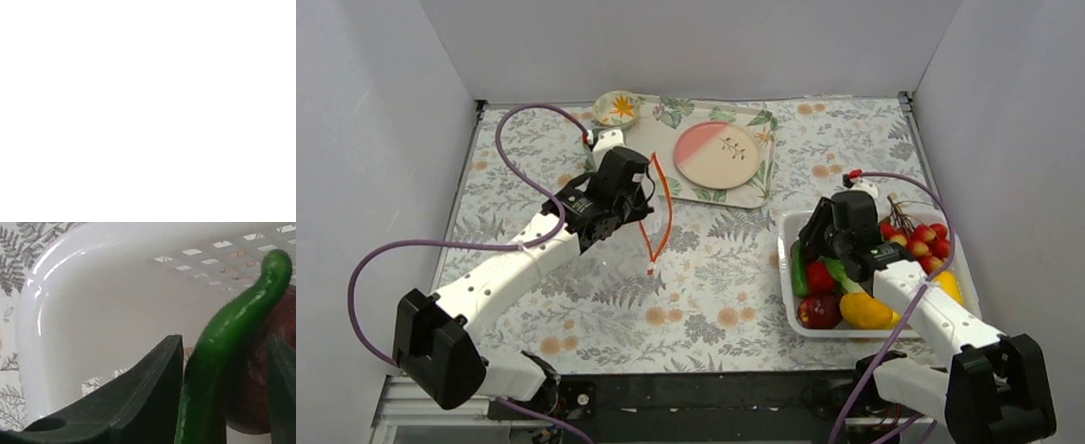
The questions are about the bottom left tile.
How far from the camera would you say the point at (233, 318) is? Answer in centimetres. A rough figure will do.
About 13 centimetres

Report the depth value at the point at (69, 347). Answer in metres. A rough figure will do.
About 0.15 metres

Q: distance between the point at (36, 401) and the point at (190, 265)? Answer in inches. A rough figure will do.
About 3 inches

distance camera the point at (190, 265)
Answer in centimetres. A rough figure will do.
About 16 centimetres

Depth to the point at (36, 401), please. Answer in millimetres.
About 157 millimetres

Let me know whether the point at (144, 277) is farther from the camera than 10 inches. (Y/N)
N

